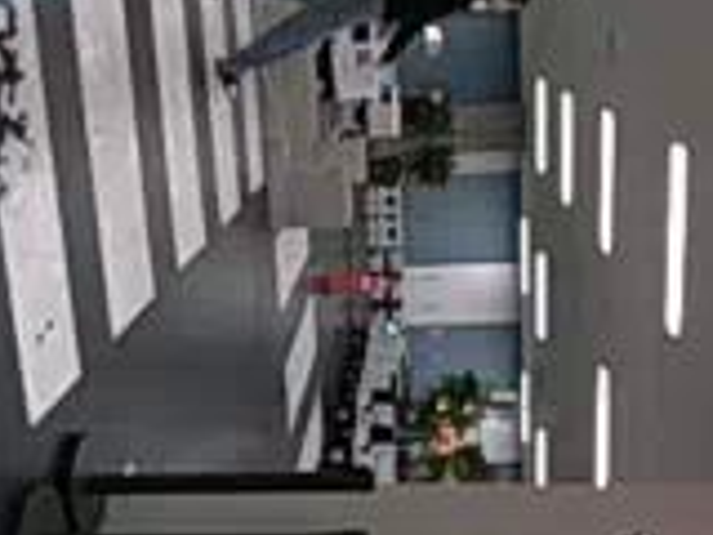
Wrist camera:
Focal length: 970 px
The surface at x=176, y=198 is how far from the camera, in meters? Reply in plain English. The surface at x=176, y=198 sits about 4.07 m away.
Along the viewing direction, how far away is the surface at x=363, y=64, in meters? Reply in plain English. Maybe 9.09 m.
Measure the straight-line distance from the surface at x=577, y=202 to the surface at x=176, y=198. [meters] Reply in plain English. Roughly 6.64 m in a straight line.
Estimate the distance from the camera to the surface at x=577, y=202. [meters] Reply in plain English. Estimated at 10.01 m.
How far is the surface at x=247, y=336 from where the picture was taken, in meters? Reply in plain English. Looks like 5.56 m.
Estimate how far from the lens the surface at x=198, y=6 is. [meters] Reply in plain English. Around 4.66 m.
